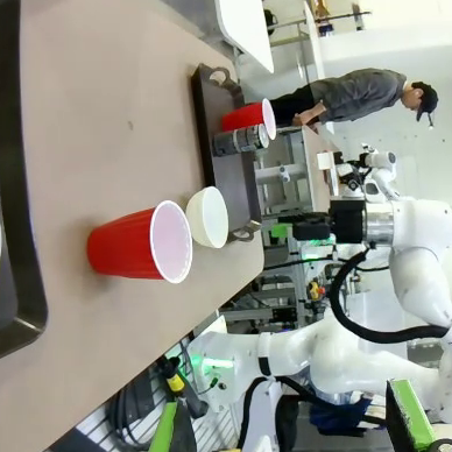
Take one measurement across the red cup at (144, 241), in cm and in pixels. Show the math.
True size ≈ 13.2 cm
Edge pixels: (87, 241), (191, 241)
Size in the image = 191 - 87 = 104 px
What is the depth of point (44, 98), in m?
0.439
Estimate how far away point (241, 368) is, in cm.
103.6
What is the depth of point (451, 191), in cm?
482.7
